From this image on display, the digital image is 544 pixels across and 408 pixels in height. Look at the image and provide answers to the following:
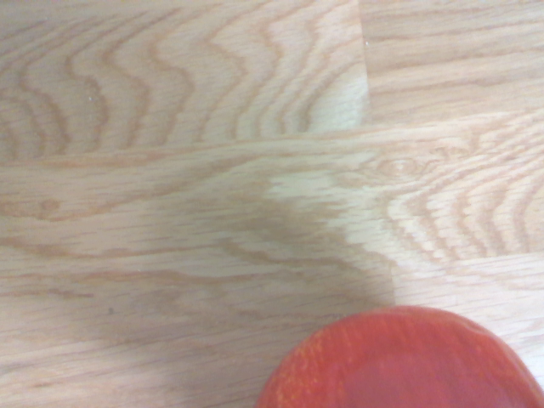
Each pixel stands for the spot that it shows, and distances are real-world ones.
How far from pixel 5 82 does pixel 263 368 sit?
0.130 meters

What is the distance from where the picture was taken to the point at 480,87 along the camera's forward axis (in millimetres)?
179

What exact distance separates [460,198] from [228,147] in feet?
0.264

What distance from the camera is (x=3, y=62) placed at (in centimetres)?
17.7

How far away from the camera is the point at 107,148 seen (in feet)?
0.576

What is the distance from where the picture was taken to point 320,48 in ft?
0.588

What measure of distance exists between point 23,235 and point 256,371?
0.089 meters

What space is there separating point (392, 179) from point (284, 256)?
0.045 metres

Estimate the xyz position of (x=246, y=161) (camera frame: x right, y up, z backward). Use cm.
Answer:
(-0.9, 1.3, -17.6)

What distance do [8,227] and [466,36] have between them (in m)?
0.168

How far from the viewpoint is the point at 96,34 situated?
0.586 feet

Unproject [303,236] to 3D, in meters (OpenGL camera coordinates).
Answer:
(0.010, -0.013, -0.174)

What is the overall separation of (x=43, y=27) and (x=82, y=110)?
0.104ft

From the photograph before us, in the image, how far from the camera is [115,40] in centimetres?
17.9

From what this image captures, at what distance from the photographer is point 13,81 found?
177 mm

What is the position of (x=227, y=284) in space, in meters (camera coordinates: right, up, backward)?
(-0.015, -0.028, -0.172)

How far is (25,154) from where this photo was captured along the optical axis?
175 millimetres

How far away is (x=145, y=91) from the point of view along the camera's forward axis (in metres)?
0.177
